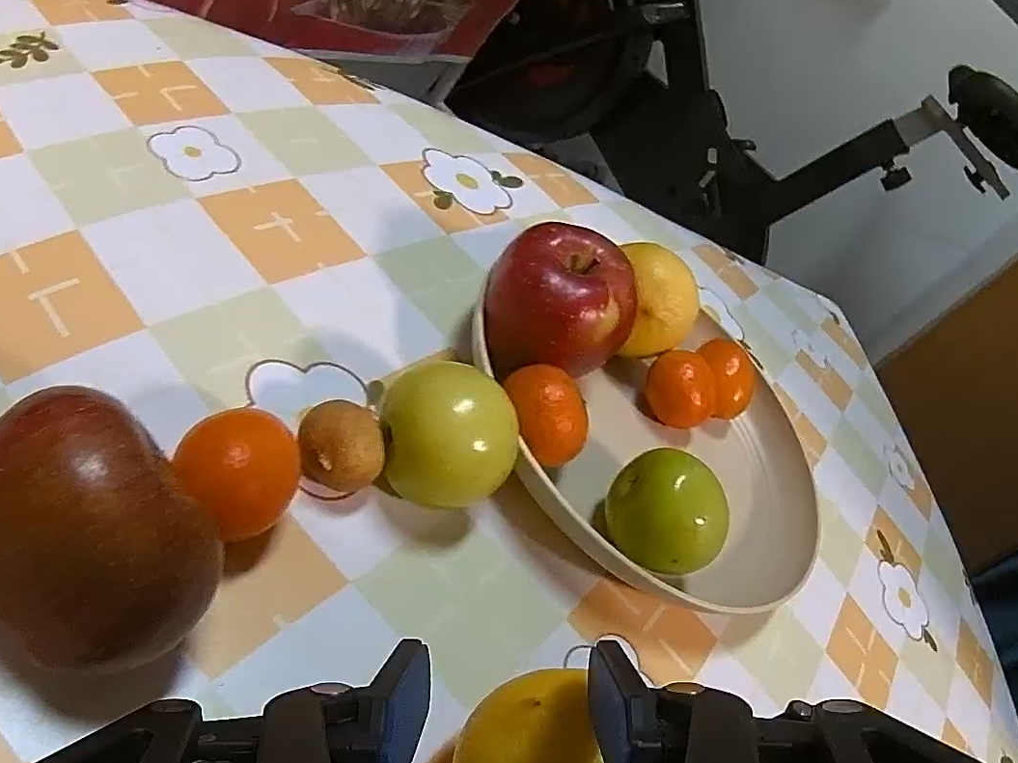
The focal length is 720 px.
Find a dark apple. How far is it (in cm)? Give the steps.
Position in the image: (562, 304)
Edges: (484, 300), (636, 298)
Size in pixels = sqrt((636 - 484)^2 + (300 - 298)^2) = 152 px
Actual size: about 5.8 cm
Depth = focal length * actual size / size in pixels = 720 * 5.8 / 152 = 27.5 cm
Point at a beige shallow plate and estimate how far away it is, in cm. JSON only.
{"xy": [755, 451], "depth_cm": 36.5}
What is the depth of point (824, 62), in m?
1.131
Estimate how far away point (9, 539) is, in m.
0.116
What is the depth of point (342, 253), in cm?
28.6
